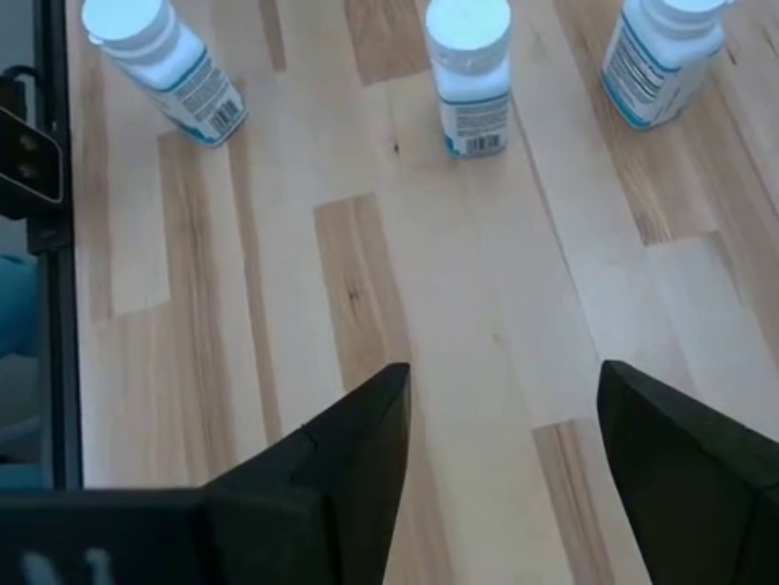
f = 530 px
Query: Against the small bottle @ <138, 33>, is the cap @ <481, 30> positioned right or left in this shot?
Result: Right.
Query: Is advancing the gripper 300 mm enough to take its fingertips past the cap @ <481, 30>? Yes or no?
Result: Yes.
